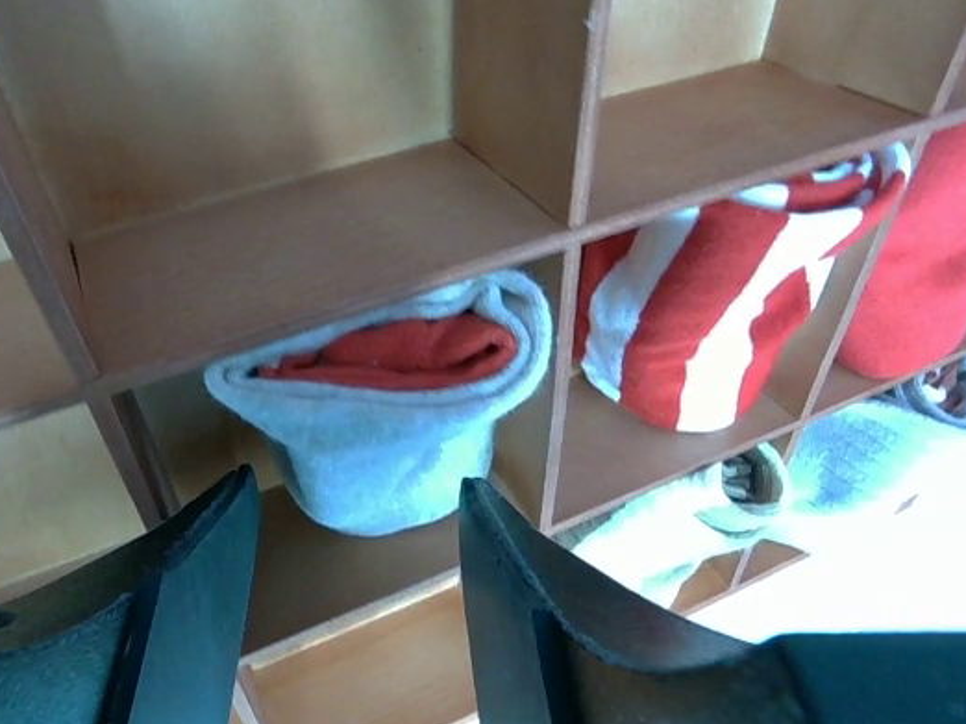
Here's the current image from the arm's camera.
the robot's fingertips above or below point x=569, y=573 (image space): Above.
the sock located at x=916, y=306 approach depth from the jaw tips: 5.9cm.
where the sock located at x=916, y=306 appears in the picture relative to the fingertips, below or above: Above.
